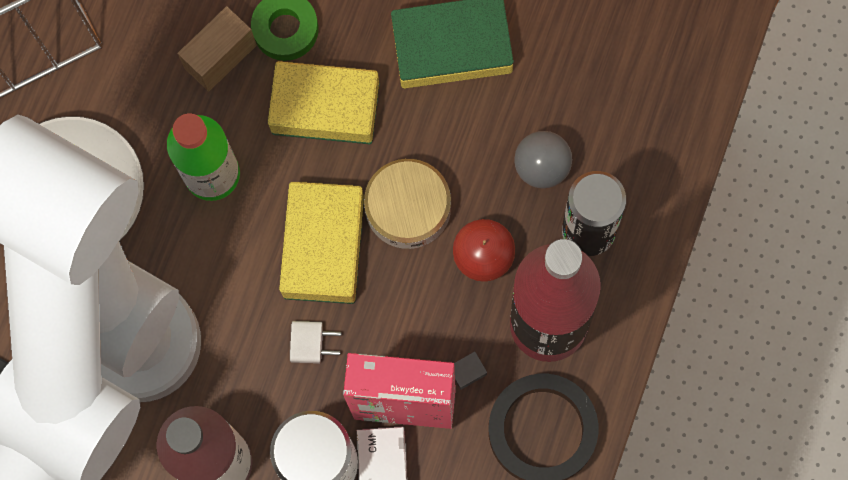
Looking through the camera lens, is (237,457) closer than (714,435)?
Yes

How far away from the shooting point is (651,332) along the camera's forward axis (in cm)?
182.2

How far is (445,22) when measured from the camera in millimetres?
1865

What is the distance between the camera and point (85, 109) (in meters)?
1.89

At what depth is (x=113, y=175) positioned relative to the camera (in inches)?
52.93

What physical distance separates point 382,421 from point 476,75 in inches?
14.18

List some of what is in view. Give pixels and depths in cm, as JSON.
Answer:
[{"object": "box", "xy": [400, 390], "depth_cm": 164.7}, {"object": "charger", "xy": [309, 342], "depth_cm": 181.2}]

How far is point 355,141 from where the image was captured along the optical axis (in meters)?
1.87

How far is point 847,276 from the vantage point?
99.47 inches

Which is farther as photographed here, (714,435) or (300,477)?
(714,435)

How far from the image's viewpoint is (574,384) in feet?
5.87

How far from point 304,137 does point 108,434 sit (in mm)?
473

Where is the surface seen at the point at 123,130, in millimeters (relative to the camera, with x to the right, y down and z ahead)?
(-303, -110, 1881)

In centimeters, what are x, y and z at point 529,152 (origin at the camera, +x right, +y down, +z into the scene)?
(10.2, -8.5, 181.1)

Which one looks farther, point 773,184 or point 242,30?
point 773,184

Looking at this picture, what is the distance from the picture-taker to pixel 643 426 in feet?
8.16

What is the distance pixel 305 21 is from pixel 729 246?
2.881 feet

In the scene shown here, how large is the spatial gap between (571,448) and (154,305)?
445 mm
